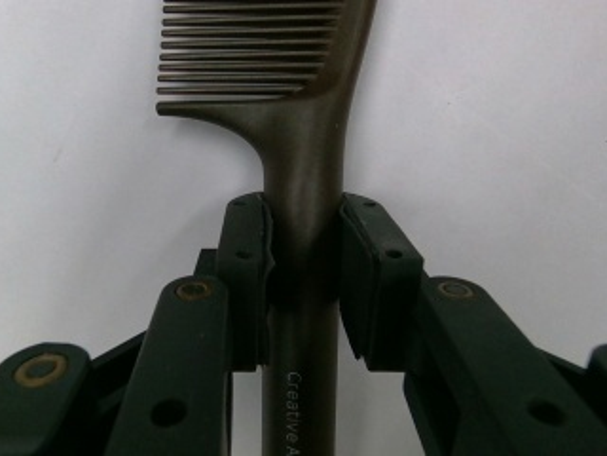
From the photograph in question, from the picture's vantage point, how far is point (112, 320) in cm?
11.4

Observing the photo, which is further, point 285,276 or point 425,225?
point 425,225

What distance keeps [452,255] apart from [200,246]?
0.227 feet

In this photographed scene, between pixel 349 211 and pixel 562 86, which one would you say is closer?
pixel 349 211

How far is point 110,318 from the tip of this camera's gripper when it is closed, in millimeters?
59

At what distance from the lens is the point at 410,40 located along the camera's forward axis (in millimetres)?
106

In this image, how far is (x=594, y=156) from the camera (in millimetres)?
113

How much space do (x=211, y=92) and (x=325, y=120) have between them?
0.99 inches

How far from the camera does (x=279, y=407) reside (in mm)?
89

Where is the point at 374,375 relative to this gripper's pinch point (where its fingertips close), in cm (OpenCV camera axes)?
(1.9, 3.5, 0.7)

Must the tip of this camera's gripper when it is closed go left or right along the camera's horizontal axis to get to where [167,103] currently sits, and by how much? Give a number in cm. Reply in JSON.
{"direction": "left", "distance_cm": 3.1}

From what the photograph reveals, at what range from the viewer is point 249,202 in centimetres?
9.1

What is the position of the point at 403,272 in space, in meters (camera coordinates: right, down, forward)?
(0.017, 0.008, 0.073)

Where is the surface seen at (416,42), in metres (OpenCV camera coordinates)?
(0.028, -0.047, 0.106)

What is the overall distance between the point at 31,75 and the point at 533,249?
14.2 cm

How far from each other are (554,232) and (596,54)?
0.151 feet

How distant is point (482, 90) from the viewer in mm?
109

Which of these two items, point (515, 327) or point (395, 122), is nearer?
point (515, 327)

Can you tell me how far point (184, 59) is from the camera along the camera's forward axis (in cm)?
8.8

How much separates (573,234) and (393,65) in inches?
2.64

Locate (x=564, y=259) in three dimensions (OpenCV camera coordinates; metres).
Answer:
(0.071, 0.009, 0.118)

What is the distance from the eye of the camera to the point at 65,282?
11.1 centimetres

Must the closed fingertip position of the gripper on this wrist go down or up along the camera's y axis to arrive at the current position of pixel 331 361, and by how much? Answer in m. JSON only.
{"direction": "down", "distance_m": 0.022}

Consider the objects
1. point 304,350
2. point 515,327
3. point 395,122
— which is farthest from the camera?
point 395,122

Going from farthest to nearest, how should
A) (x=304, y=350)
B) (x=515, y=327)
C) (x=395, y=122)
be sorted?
(x=395, y=122) > (x=304, y=350) > (x=515, y=327)

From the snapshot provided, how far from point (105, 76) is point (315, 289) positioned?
77 millimetres

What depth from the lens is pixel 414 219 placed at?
11.4cm
